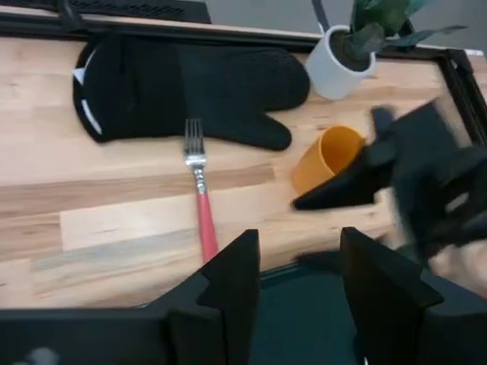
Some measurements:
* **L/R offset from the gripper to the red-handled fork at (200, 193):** Left 10.0 centimetres.
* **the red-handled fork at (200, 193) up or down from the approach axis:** Down.
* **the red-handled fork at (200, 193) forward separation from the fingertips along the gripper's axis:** 29.9 centimetres.
